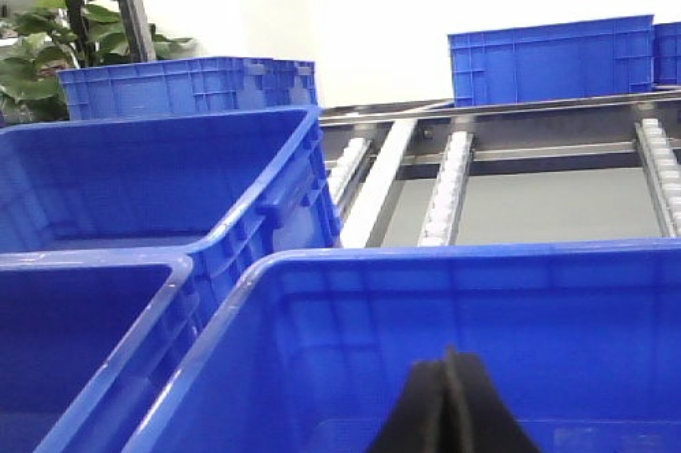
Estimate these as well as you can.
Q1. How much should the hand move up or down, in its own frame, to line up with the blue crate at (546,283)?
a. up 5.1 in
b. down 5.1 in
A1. b

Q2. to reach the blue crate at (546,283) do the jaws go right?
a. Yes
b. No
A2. a

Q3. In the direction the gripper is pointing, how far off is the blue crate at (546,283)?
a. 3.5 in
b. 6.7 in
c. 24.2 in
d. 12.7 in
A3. d

